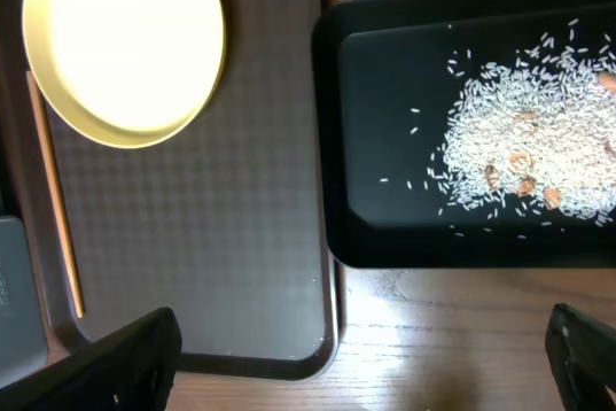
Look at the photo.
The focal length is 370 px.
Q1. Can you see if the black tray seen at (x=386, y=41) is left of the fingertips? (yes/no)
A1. no

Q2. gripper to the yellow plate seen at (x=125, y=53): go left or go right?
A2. left

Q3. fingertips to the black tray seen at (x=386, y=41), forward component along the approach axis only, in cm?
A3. 23.7 centimeters

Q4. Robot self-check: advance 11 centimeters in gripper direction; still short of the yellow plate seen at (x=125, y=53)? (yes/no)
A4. yes

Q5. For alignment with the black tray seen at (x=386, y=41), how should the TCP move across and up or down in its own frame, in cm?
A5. right: 2.2 centimeters and up: 6.5 centimeters

